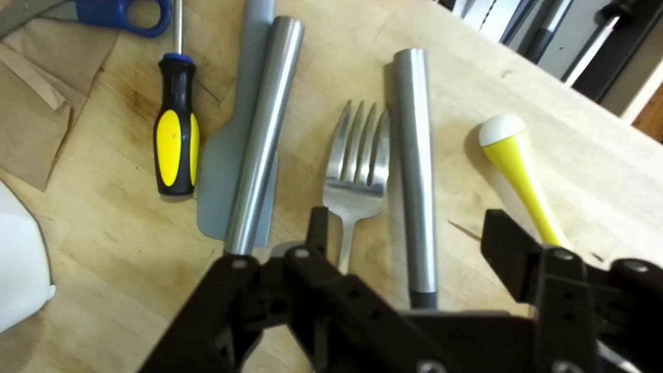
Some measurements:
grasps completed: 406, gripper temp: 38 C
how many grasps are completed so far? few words 406 grasps
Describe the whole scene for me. A wooden surface holds a mix of tools and utensils, seen from above with black gripper parts along the bottom edge. There's a fork in the middle, metal cylindrical handles on both sides of it, a grey flat-bladed utensil, a screwdriver and a yellow item with a white end. Blue-handled scissors and brown paper are at the upper left, and a tray or drawer with more items is at the upper right.
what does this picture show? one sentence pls A wrist or gripper camera view of assorted kitchen utensils and hand tools laid out on a light wooden surface.
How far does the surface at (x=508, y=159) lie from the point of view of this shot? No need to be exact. 24 cm
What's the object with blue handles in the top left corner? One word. Scissors
